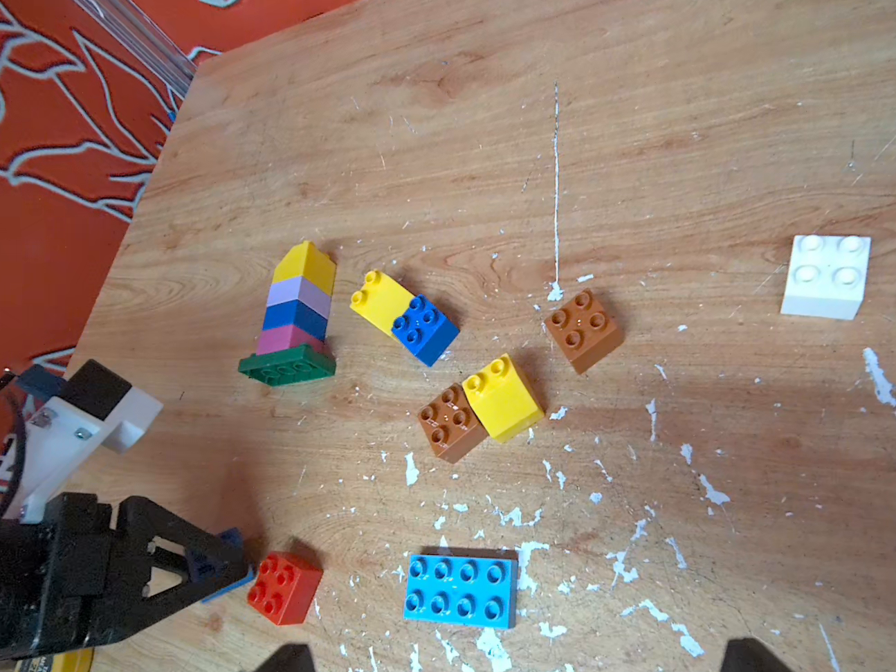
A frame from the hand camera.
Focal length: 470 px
**Question:** Does dragging the red lego brick seen at (284, 588) rightward take it away from the middle of the image?
**Answer:** No

**Question:** Which side edge of the image is the red lego brick seen at (284, 588) close to, left or right?
**Answer:** Left

